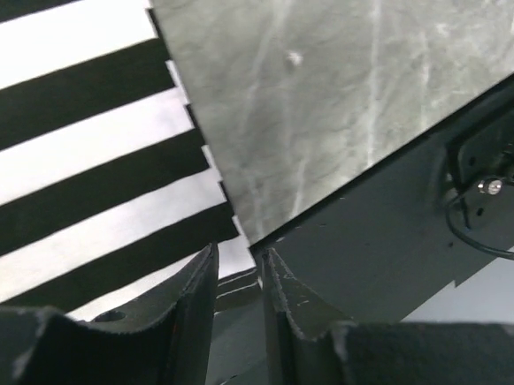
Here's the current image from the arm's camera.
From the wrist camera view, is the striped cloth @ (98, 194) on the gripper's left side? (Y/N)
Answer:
Y
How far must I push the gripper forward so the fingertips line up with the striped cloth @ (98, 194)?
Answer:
2.0 centimeters
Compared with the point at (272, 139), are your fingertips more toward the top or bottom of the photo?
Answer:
bottom
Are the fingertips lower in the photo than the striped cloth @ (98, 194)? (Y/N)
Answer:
Y
